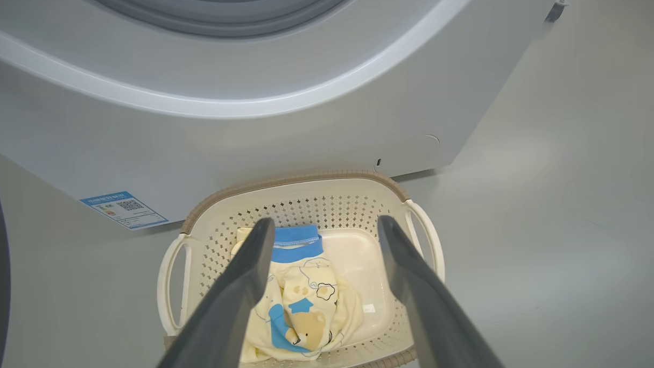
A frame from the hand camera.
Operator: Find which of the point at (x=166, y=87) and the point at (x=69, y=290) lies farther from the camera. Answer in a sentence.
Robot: The point at (x=69, y=290) is further away.
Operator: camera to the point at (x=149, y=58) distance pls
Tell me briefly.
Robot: 9.5 in, roughly.
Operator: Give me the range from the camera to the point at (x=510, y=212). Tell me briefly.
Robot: Depth: 19.7 in.
